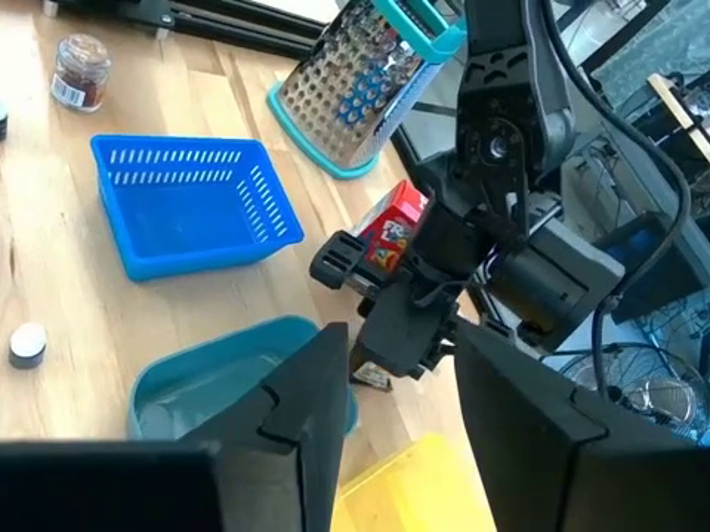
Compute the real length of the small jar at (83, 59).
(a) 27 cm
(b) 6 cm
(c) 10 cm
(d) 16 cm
b
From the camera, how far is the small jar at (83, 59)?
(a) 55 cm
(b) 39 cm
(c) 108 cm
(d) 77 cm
b
